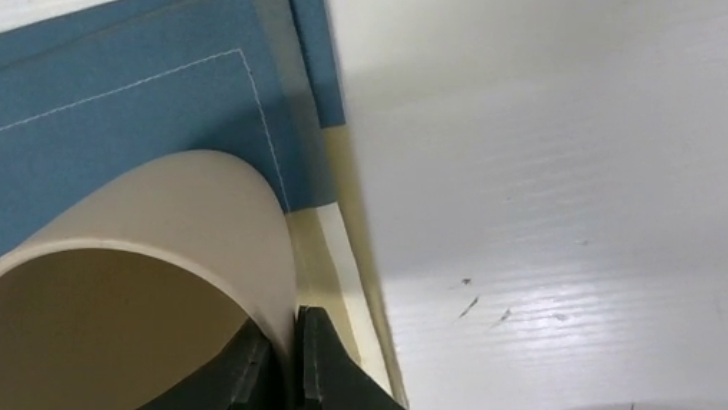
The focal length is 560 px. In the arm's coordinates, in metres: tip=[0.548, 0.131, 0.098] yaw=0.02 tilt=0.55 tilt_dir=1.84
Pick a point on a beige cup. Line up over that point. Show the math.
Beige cup: at (174, 214)
Spot straight below the gripper: (328, 231)
Offset right in the picture ≈ -0.025 m
Offset up in the picture ≈ 0.032 m
Picture right, in the arm's axes = (cos(yaw), sin(yaw)) = (cos(0.02), sin(0.02)) = (1.000, 0.020)
Picture up, in the arm's axes = (-sin(yaw), cos(yaw)) = (-0.020, 1.000)
Move = offset right * picture right + offset up * picture up = -0.025 * (1.000, 0.020) + 0.032 * (-0.020, 1.000) = (-0.026, 0.032) m
Target = tip + move = (0.548, 0.131) + (-0.026, 0.032) = (0.522, 0.163) m
Length of the move = sqrt((-0.026)^2 + 0.032^2) = 0.041 m
Lined up before the move (within 0.02 m)? 0.041 >= 0.02, so no
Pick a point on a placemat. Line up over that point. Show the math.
Placemat: at (59, 122)
Spot straight below the gripper: (328, 231)
Offset right in the picture ≈ -0.104 m
Offset up in the picture ≈ 0.040 m
Picture right, in the arm's axes = (cos(yaw), sin(yaw)) = (cos(0.02), sin(0.02)) = (1.000, 0.020)
Picture up, in the arm's axes = (-sin(yaw), cos(yaw)) = (-0.020, 1.000)
Move = offset right * picture right + offset up * picture up = -0.104 * (1.000, 0.020) + 0.040 * (-0.020, 1.000) = (-0.105, 0.038) m
Target = tip + move = (0.548, 0.131) + (-0.105, 0.038) = (0.443, 0.169) m
Length of the move = sqrt((-0.105)^2 + 0.038^2) = 0.112 m
Lined up before the move (within 0.02 m)? 0.112 >= 0.02, so no
